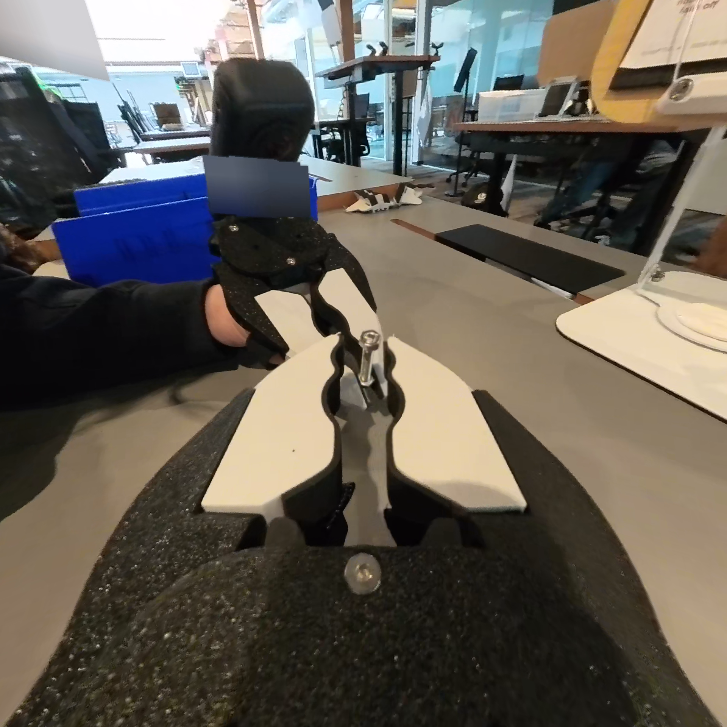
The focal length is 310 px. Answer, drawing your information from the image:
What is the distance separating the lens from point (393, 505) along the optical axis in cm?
7.7

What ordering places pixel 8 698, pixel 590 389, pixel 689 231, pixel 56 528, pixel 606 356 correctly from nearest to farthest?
pixel 8 698
pixel 56 528
pixel 590 389
pixel 606 356
pixel 689 231

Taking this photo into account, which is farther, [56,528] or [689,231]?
[689,231]

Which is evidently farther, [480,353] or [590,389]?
[480,353]

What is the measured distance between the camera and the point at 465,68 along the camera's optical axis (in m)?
2.886

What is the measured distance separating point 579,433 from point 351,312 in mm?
166

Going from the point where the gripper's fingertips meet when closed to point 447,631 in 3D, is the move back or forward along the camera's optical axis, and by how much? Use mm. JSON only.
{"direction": "back", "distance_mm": 100}

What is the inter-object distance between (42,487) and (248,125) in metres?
0.240

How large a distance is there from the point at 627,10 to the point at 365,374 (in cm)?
35.0

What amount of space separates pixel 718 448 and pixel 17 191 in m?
1.677

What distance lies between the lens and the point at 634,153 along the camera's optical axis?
1.242 metres

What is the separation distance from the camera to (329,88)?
3247mm

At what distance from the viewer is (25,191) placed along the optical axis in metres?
0.999

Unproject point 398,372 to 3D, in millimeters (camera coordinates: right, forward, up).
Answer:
(12, 102, -3)

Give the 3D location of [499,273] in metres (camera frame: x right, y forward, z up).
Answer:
(0.172, 0.386, 0.114)

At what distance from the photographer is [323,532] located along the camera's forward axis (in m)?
0.159

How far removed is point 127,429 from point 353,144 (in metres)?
4.431

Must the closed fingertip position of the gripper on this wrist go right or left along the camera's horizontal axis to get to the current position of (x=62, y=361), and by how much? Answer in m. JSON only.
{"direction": "left", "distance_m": 0.232}

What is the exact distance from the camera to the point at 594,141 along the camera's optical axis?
1.316 meters

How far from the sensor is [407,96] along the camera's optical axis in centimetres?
303.9

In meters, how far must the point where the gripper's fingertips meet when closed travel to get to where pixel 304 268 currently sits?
0.089

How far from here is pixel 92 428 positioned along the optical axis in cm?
22.3

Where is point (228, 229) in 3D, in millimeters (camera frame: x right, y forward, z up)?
(-85, 193, 85)

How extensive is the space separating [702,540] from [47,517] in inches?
13.54

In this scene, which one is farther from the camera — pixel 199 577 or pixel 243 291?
pixel 243 291

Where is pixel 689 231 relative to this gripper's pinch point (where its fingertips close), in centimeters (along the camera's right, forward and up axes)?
(243.2, 213.1, 97.4)

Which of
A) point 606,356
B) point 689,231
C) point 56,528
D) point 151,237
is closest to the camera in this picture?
point 56,528
